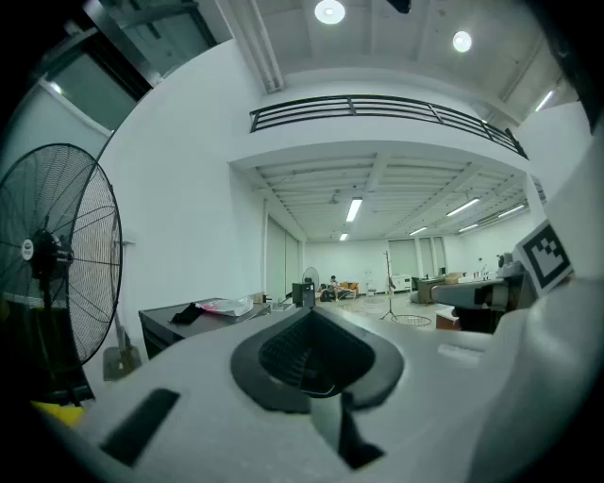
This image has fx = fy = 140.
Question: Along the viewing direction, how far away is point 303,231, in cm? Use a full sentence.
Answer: Seen from the camera, point 303,231 lies at a depth of 560.1 cm.

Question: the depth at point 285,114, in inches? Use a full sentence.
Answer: Measured from the camera, point 285,114 is 70.4 in away.

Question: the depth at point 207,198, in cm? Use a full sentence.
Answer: Along the camera's viewing axis, point 207,198 is 124.1 cm out.

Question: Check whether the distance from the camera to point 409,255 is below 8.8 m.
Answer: Yes

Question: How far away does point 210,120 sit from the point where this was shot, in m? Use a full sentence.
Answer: Point 210,120 sits 1.132 m from the camera.

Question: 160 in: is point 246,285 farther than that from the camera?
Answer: No

